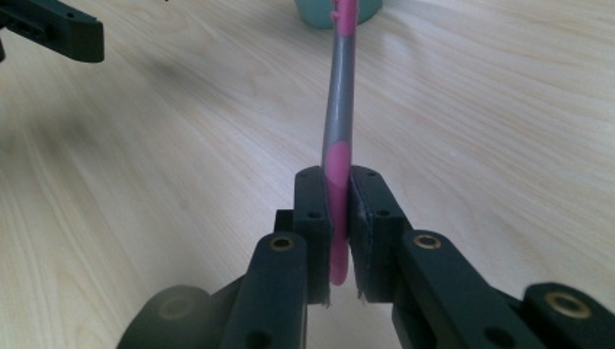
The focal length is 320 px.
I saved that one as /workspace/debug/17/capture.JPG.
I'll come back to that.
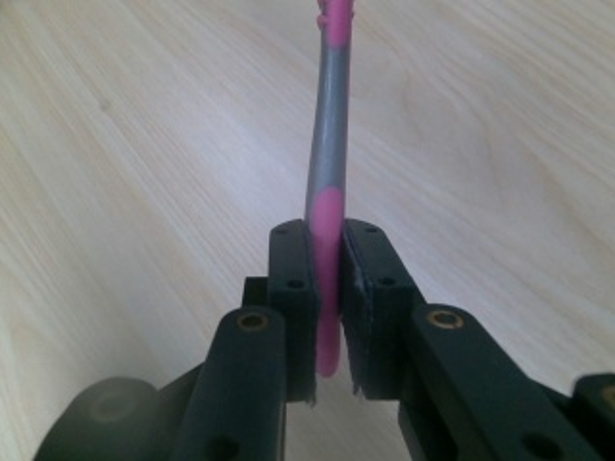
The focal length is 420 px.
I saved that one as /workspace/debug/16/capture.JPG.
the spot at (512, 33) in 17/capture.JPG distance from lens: 8.4 inches.
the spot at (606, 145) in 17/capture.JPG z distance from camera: 6.3 inches.
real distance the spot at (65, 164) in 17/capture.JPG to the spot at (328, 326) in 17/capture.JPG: 8.9 inches.
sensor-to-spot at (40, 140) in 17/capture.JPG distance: 10.2 inches.
